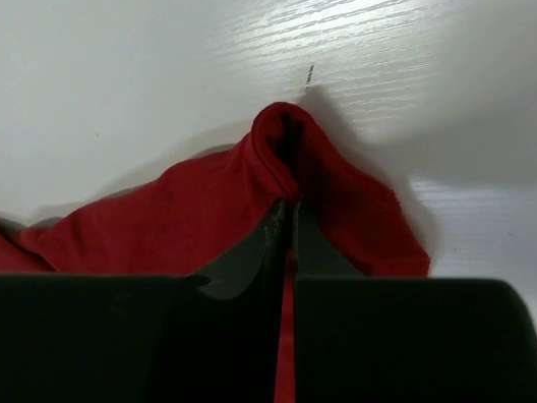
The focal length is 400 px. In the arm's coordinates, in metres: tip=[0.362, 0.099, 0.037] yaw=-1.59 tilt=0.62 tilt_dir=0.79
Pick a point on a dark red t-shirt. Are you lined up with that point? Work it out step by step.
Dark red t-shirt: at (278, 144)
Where the gripper would land if it went straight down: (306, 192)
Error right in the picture ≈ -0.012 m
Error up in the picture ≈ 0.019 m
Picture right, in the arm's axes = (cos(yaw), sin(yaw)) = (cos(-1.59), sin(-1.59)) = (-0.019, -1.000)
Picture up, in the arm's axes = (-sin(yaw), cos(yaw)) = (1.000, -0.019)
Move = error right × picture right + error up × picture up = -0.012 × (-0.019, -1.000) + 0.019 × (1.000, -0.019) = (0.019, 0.012) m
Target = tip + move = (0.362, 0.099) + (0.019, 0.012) = (0.381, 0.111) m
Distance to move = √(0.019² + 0.012²) = 0.022 m
Lined up (within 0.02 m)? 0.022 ≥ 0.02, so no
